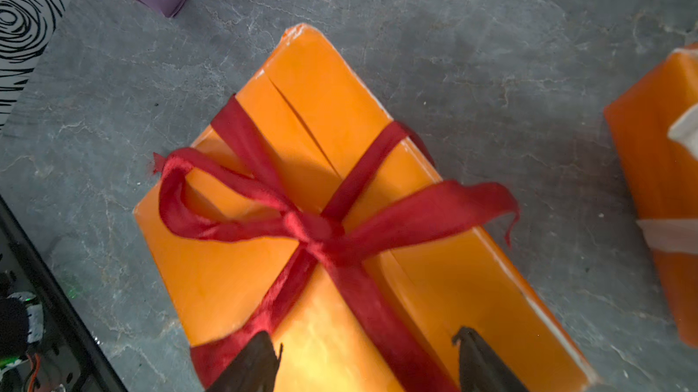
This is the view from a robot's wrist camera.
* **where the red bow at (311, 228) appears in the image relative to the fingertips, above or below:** above
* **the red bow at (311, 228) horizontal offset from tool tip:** left: 22 millimeters
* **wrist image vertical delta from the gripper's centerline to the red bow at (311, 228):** up: 18 millimeters
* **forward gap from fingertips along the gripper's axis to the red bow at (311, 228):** 34 millimeters
